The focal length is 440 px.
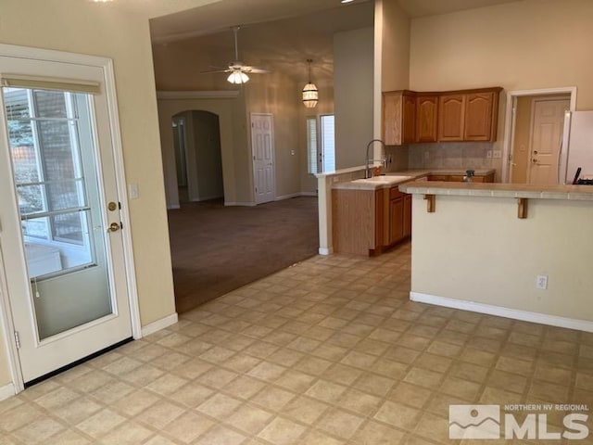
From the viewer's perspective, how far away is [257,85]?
9.66m

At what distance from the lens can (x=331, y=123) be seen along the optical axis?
431 inches

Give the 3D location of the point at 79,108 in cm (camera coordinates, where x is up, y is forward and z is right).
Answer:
(75, 287, -143)

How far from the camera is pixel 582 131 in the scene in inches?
217

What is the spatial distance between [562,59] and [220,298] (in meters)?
5.62

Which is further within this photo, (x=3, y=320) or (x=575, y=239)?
(x=575, y=239)

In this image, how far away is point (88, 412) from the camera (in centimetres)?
242

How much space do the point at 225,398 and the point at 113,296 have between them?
3.99 ft

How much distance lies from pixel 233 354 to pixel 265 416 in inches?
30.1

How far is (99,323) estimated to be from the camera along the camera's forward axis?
121 inches

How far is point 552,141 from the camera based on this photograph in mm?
7785

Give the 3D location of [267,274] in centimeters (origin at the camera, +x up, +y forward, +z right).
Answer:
(-57, 479, -32)

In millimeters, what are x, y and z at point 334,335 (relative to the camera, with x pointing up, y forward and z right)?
(-841, 3260, 287)

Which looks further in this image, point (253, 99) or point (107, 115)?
point (253, 99)

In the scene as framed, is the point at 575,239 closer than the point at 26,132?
No

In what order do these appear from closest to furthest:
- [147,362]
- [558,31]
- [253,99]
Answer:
[147,362] < [558,31] < [253,99]

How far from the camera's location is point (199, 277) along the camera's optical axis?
4.80 m

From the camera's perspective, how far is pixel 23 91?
2.58 meters

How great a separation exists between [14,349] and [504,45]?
271 inches

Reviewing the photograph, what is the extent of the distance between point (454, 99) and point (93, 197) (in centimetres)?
554

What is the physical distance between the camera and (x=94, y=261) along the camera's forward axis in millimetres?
3070

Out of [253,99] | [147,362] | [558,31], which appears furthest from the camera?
[253,99]

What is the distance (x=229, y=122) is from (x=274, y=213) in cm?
244
